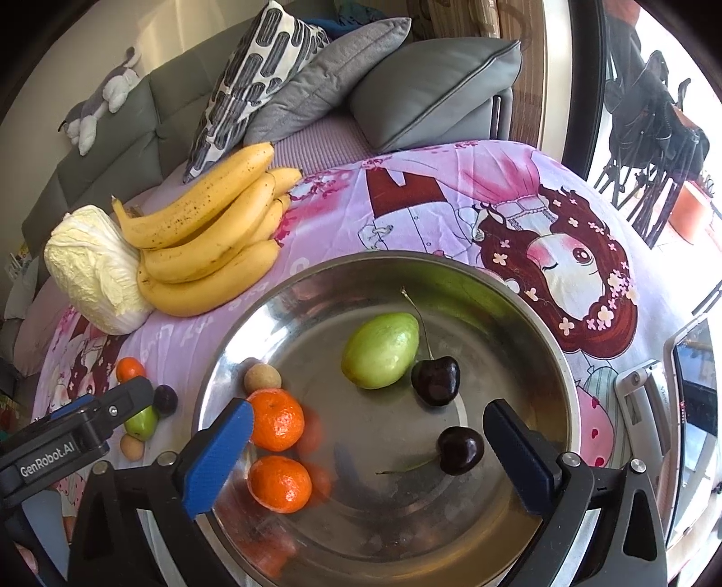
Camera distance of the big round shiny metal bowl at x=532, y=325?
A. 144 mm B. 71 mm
A. 144 mm

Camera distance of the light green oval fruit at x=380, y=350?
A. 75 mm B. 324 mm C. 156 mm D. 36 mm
C. 156 mm

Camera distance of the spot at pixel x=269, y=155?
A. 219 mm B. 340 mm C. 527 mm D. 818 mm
A. 219 mm

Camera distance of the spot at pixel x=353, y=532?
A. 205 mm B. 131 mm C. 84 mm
B. 131 mm

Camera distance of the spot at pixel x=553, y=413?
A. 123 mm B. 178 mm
A. 123 mm

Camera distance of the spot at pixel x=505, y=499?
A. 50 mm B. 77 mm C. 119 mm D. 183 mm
C. 119 mm

